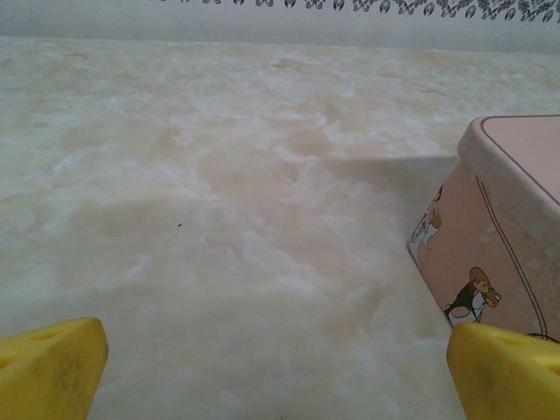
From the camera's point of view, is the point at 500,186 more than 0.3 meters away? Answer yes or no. No.
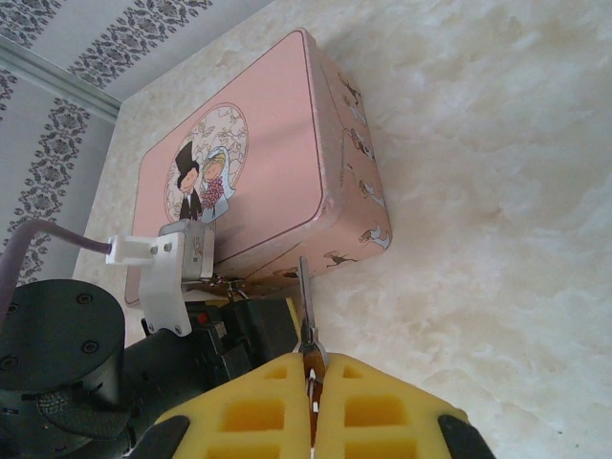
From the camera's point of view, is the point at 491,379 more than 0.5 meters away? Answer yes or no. No.
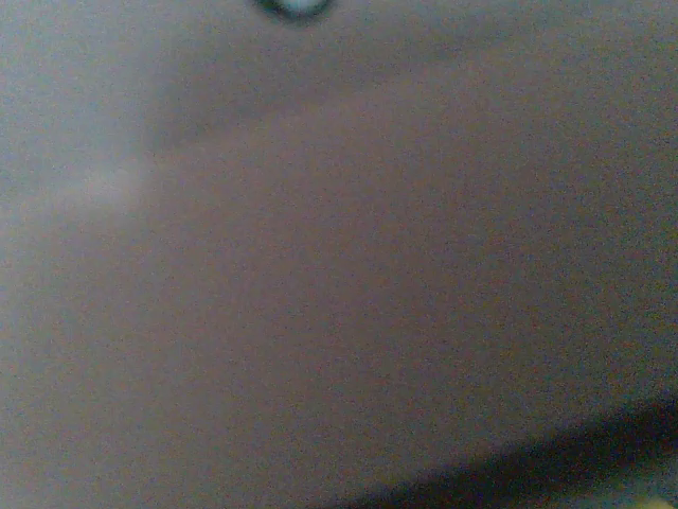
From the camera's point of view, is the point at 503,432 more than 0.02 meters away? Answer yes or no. Yes.
